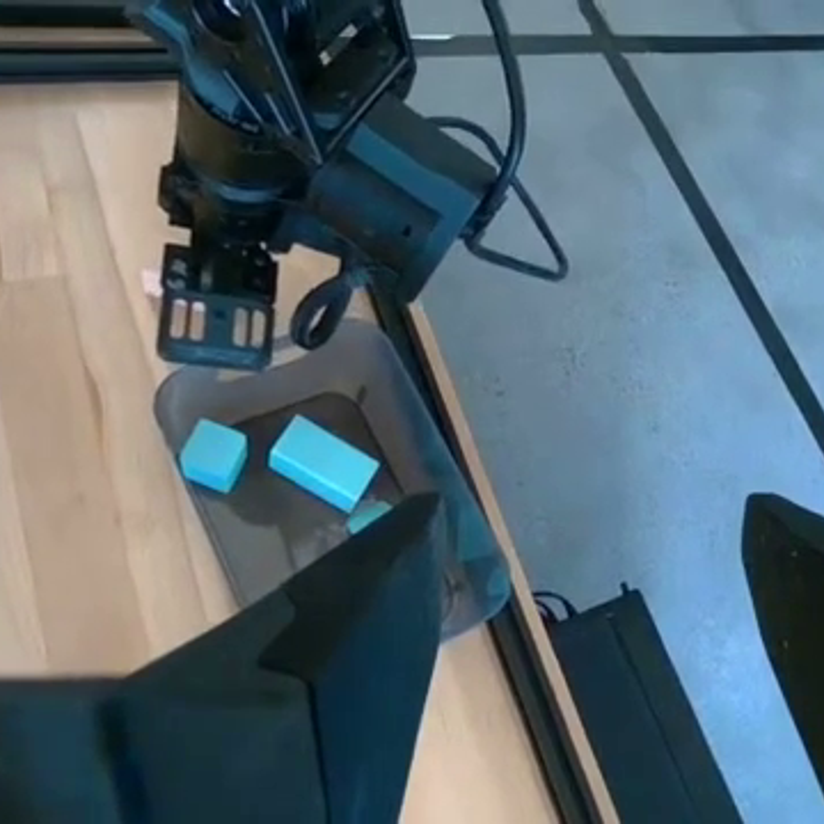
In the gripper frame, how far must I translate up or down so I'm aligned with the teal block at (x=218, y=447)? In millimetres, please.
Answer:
Shift 120 millimeters down.
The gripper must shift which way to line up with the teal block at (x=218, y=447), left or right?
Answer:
Left!
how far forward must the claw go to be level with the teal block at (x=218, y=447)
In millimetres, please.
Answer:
Something like 315 millimeters.
